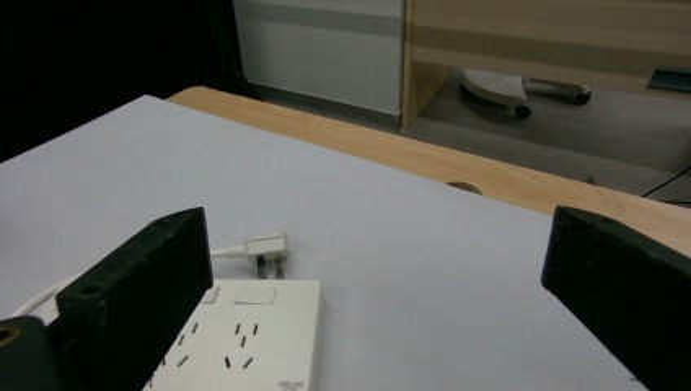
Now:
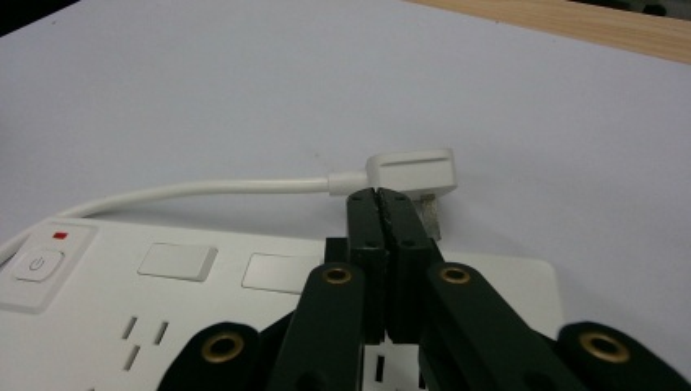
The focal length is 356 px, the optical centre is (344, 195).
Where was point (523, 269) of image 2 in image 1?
[307, 284]
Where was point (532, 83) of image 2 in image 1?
[351, 191]
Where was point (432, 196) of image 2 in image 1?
[282, 255]
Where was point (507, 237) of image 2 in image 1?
[318, 274]
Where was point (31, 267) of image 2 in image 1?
hidden
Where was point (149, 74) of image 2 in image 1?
[122, 188]
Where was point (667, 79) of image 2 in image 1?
[418, 187]
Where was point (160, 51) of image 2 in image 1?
[130, 171]
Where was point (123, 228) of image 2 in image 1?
hidden
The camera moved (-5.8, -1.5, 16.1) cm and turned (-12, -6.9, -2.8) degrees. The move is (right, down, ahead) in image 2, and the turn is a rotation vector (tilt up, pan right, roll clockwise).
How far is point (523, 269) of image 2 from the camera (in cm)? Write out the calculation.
In image 1: (307, 284)
Lens distortion: small
With the camera's turn undone = (307, 284) rotated by (12, 6.9, 2.8) degrees = (348, 207)
Shift in x = 348 - 523 = -175 px
Pixels from centre = 348 - 344 = 4 px
Depth = (focal length · move right - pixels from centre · move ahead) / shift = (356 · (-5.8) - 4 · 16.1) / (-175) = (-2064.8 - 64.4) / (-175) = -2129.2 / (-175) = 12.2 cm
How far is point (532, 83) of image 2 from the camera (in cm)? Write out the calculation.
In image 1: (351, 191)
Lens distortion: small
With the camera's turn undone = (351, 191) rotated by (12, 6.9, 2.8) degrees = (397, 116)
Shift in x = 397 - 532 = -135 px
Pixels from centre = 397 - 344 = 53 px
Depth = (focal length · move right - pixels from centre · move ahead) / shift = (356 · (-5.8) - 53 · 16.1) / (-135) = (-2064.8 - 853.3) / (-135) = -2918.1 / (-135) = 21.6 cm
